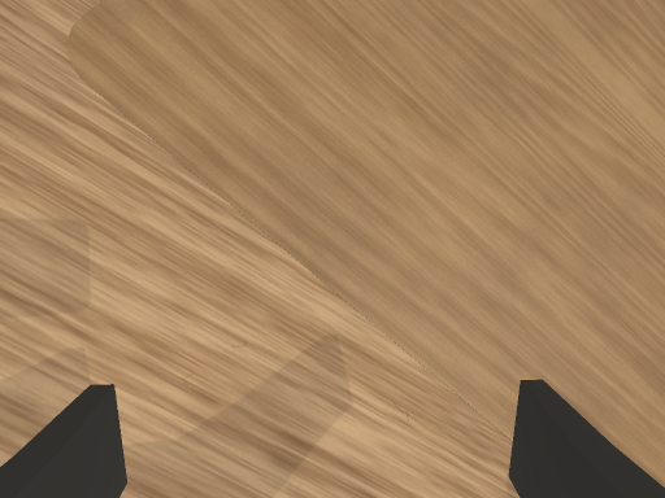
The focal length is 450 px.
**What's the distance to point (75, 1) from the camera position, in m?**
0.152 m

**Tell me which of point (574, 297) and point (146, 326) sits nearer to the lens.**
point (146, 326)

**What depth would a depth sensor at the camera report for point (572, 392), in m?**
0.184 m

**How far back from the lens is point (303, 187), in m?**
0.164 m

